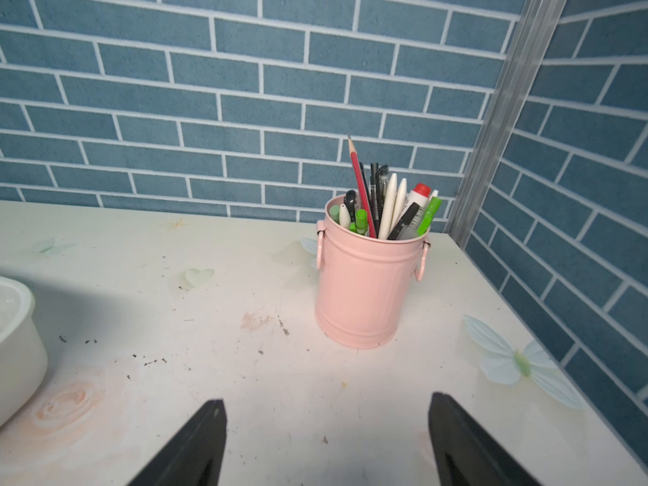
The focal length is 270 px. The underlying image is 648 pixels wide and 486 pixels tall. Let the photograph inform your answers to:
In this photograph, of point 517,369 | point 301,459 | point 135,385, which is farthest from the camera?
point 517,369

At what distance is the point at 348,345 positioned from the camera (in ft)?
0.889

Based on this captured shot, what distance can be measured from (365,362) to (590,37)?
0.446 meters

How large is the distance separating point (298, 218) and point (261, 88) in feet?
0.665

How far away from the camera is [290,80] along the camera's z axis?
406 millimetres

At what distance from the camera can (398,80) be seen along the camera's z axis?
1.332ft

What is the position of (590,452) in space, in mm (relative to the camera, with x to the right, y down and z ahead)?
(215, 158, 218)

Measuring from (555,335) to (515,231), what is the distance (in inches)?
5.78

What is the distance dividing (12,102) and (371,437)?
63.5 cm

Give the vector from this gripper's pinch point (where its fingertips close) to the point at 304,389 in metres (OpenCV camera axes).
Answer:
(-0.016, 0.065, 0.138)

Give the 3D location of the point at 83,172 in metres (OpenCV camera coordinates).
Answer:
(-0.414, -0.112, 0.468)

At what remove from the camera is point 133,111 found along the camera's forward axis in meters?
0.423

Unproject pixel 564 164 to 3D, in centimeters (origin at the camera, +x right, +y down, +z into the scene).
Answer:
(31.1, -9.4, 36.1)

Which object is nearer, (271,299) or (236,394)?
(236,394)

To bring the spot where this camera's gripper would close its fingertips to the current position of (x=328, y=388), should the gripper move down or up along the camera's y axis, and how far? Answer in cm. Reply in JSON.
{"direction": "down", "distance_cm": 6.5}

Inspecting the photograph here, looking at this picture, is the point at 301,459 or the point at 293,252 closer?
the point at 301,459

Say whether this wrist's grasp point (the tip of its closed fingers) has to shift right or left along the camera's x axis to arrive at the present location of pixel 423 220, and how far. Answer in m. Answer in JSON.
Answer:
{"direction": "right", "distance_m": 0.077}

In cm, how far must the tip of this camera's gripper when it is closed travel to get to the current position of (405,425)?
16.3

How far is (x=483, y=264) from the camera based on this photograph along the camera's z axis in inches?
18.73

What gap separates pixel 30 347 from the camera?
18.7 cm

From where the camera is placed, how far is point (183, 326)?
27.2 centimetres

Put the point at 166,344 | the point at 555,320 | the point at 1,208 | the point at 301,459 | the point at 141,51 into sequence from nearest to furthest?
the point at 301,459 < the point at 166,344 < the point at 555,320 < the point at 141,51 < the point at 1,208

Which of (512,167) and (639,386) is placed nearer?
(639,386)

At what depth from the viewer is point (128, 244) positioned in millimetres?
378

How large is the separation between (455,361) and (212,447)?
262 mm

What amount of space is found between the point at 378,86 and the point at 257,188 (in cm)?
24.4

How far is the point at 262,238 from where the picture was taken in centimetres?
43.1
